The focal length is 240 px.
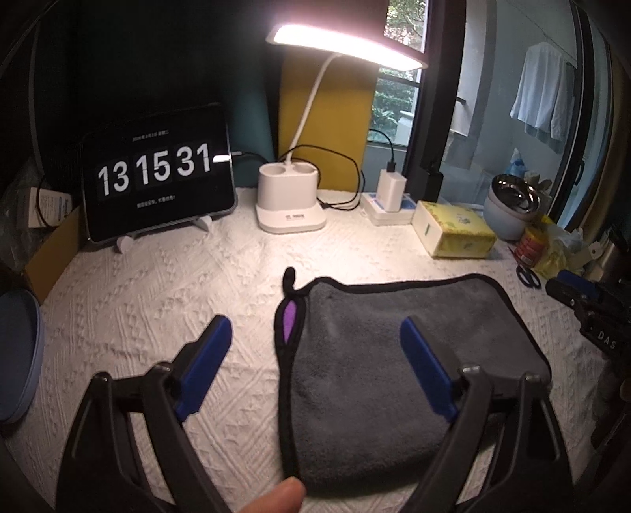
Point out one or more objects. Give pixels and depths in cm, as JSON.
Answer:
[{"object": "white quilted tablecloth", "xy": [165, 284], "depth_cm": 24.1}, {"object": "towel", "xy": [379, 354], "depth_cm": 19.6}]

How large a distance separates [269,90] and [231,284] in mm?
284

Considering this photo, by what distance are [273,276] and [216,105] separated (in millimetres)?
282

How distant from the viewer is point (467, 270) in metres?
0.31

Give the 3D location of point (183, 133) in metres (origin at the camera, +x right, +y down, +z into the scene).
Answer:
(-0.196, -0.184, 0.293)

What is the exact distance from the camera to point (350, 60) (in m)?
0.25

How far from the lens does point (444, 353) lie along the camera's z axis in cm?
7.8

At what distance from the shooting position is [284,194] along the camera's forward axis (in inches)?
13.87

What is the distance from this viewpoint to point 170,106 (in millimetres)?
282

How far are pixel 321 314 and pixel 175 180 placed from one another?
280 millimetres

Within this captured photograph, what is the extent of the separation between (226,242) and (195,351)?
0.25 meters

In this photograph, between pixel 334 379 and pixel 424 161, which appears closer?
pixel 334 379

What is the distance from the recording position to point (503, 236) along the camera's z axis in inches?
14.88

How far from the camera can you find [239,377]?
17.6cm

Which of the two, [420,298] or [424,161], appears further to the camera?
[424,161]

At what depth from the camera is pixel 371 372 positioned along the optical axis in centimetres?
18.3

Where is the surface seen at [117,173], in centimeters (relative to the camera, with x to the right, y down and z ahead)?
(-28.8, -12.1, 25.4)

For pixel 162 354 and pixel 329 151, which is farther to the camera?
pixel 329 151
